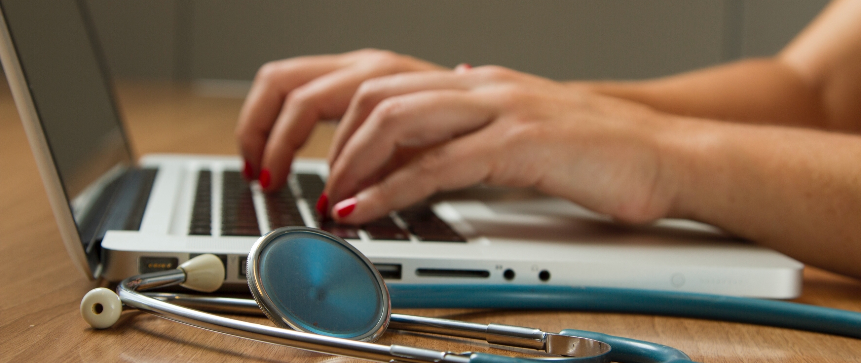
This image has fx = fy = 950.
Depth to the stethoscope metal tubing at (421, 327), please. Measure in cm. Answer in a sentence.
The depth of the stethoscope metal tubing at (421, 327) is 27.3 cm.
What is the longest dimension of the stethoscope chest piece at (317, 284) (cm)? Answer in a sentence.
The longest visible dimension of the stethoscope chest piece at (317, 284) is 4.4 cm.
What's the length of the vector from the stethoscope metal tubing at (421, 327) to the laptop keyboard at (290, 212) (cm)? Answer in a sentence.
The vector from the stethoscope metal tubing at (421, 327) to the laptop keyboard at (290, 212) has a length of 14.1 cm.
